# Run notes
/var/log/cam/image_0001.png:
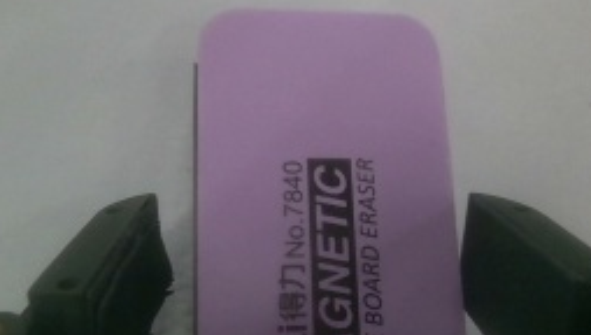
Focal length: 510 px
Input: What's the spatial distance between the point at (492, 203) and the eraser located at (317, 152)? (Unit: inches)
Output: 1.3 inches
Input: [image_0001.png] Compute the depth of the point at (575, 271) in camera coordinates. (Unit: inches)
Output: Maybe 2.7 inches.
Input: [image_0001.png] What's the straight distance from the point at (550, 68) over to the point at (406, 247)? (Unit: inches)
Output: I get 3.2 inches.
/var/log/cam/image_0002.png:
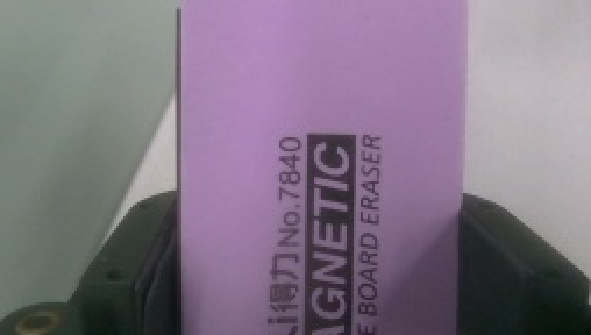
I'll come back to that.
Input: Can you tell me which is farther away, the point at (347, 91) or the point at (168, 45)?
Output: The point at (168, 45) lies farther out.
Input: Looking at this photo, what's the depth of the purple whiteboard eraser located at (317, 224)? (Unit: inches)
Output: Depth: 3.2 inches.
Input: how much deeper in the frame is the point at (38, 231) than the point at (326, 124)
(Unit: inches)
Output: Just about 2.2 inches.
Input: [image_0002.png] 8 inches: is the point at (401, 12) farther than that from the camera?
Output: No.
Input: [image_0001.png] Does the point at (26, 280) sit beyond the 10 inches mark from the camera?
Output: No.
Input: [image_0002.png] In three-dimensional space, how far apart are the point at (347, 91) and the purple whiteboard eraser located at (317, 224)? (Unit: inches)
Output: About 0.9 inches, straight-line.
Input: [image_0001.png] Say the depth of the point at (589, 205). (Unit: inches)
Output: Its depth is about 5.4 inches.
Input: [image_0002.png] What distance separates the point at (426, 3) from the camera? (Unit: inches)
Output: Around 3.4 inches.
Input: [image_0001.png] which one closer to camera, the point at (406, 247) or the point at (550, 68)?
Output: The point at (406, 247), by the look of it.
